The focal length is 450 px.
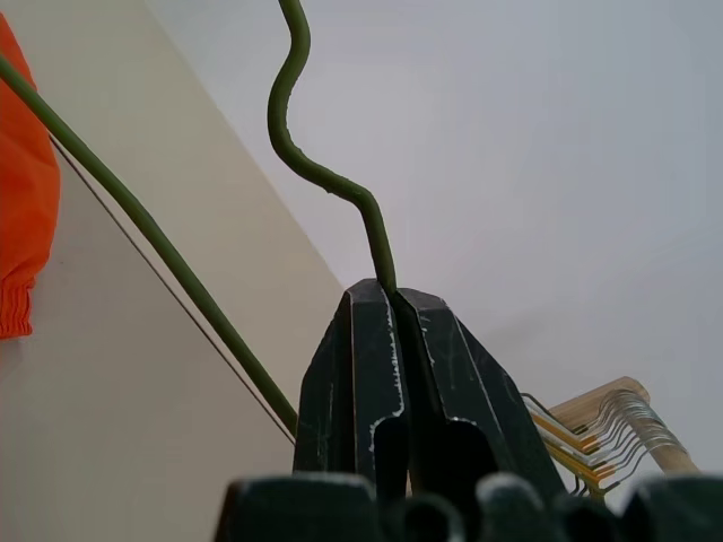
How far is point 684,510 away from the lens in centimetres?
4.7

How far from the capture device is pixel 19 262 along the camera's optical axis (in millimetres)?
252

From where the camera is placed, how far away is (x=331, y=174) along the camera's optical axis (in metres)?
0.09

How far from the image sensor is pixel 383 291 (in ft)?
0.28

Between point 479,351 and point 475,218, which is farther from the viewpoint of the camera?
point 475,218

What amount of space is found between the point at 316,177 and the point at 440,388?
0.05 meters

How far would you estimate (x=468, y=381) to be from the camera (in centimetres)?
6.3

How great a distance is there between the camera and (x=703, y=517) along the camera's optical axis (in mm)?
47

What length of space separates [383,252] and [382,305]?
0.73 inches

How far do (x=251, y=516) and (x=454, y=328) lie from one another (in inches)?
1.59

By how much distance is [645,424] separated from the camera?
47.0 cm

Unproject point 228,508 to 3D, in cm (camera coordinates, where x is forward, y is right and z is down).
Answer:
(4.6, -1.3, 2.5)

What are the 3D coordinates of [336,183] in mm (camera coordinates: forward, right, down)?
(90, -4, -17)

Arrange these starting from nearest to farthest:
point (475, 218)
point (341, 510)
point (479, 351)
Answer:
point (341, 510)
point (479, 351)
point (475, 218)

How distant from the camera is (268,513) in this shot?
1.78 inches

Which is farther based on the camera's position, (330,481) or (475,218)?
(475,218)

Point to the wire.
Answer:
[287,149]
